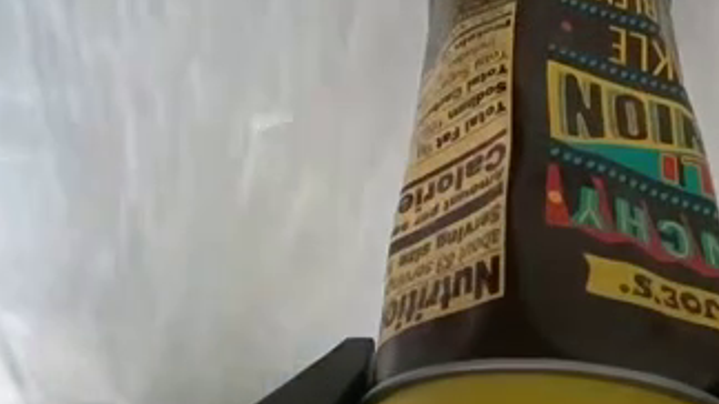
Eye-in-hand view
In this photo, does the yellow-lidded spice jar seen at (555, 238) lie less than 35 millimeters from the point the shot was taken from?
Nope
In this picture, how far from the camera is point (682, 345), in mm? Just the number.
72
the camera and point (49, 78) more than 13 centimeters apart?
Yep
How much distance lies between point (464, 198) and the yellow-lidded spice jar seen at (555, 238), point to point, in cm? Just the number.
1.4
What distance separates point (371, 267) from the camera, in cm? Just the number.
21.9
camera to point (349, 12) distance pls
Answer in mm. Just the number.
174
